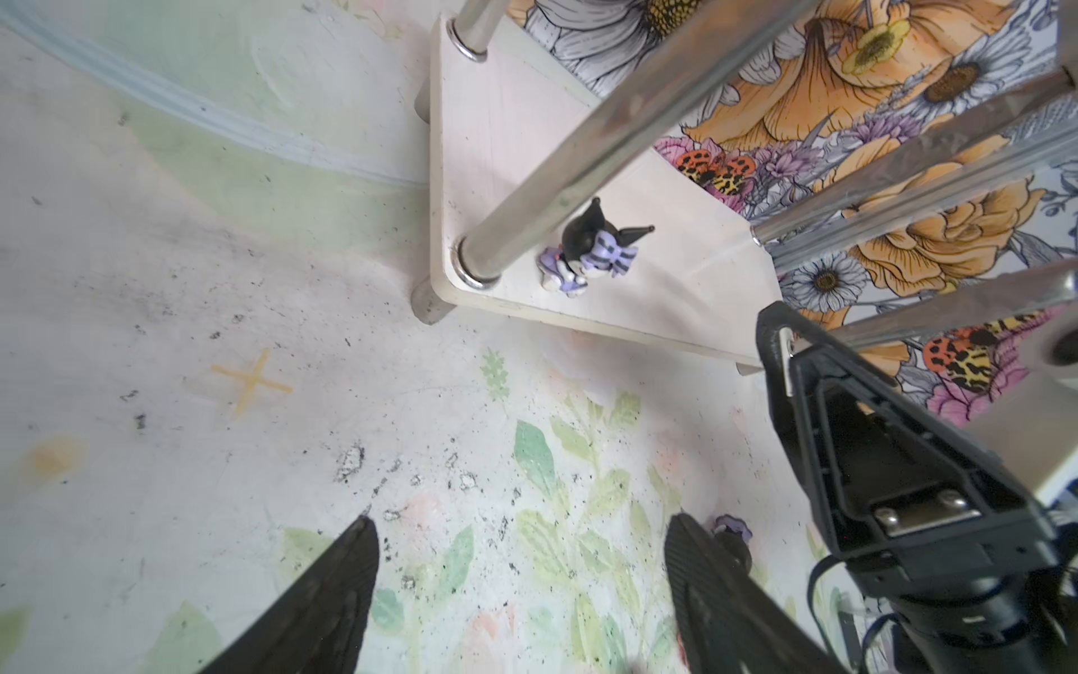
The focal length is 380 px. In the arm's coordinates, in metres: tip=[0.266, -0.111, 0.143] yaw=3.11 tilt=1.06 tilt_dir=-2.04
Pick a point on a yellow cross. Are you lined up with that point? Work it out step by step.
Yellow cross: at (252, 380)
Spot straight below the gripper: (361, 531)
Error right in the image ≈ -0.061 m
Error up in the image ≈ 0.062 m
Image right, in the arm's axes = (cos(yaw), sin(yaw)) = (cos(3.11), sin(3.11)) = (-1.000, 0.032)
Image up, in the arm's axes = (-sin(yaw), cos(yaw)) = (-0.032, -1.000)
Move = error right * image right + error up * image up = -0.061 * (-1.000, 0.032) + 0.062 * (-0.032, -1.000) = (0.059, -0.064) m
Goal = tip + move = (0.266, -0.111) + (0.059, -0.064) = (0.325, -0.175) m
Distance to move = sqrt(0.059^2 + (-0.064)^2) = 0.087 m
Lined up (within 0.02 m)? 0.087 >= 0.02, so no
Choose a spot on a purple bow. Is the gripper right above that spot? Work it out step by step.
Purple bow: at (612, 258)
Spot straight below the gripper: (361, 531)
Error right in the image ≈ 0.076 m
Error up in the image ≈ 0.121 m
Image right, in the arm's axes = (cos(yaw), sin(yaw)) = (cos(3.11), sin(3.11)) = (-1.000, 0.032)
Image up, in the arm's axes = (-sin(yaw), cos(yaw)) = (-0.032, -1.000)
Move = error right * image right + error up * image up = 0.076 * (-1.000, 0.032) + 0.121 * (-0.032, -1.000) = (-0.080, -0.119) m
Goal = tip + move = (0.266, -0.111) + (-0.080, -0.119) = (0.186, -0.230) m
Distance to move = sqrt((-0.080)^2 + (-0.119)^2) = 0.143 m
Lined up (within 0.02 m)? 0.143 >= 0.02, so no
